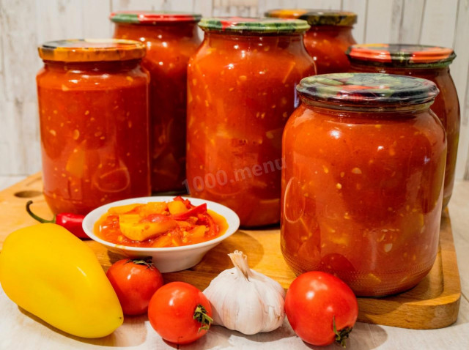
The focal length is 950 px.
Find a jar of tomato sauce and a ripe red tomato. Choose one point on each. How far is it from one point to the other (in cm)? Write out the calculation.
Jar of tomato sauce: pixel (364, 181), depth ≈ 54.8 cm
Ripe red tomato: pixel (321, 308), depth ≈ 53.7 cm
Gap in the image plane ≈ 7.6 cm
Depth gap = 54.8 − 53.7 = 1.1 cm
Total distance = √(gap in the image plane² + depth gap²) = √(7.6² + 1.1²) = 7.7 cm
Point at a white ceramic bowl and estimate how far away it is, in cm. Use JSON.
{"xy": [169, 252], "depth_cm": 59.2}
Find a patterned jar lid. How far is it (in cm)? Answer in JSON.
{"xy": [368, 89], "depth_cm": 54.2}
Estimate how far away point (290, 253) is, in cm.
59.6
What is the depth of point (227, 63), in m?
0.65
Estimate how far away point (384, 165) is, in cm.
54.4
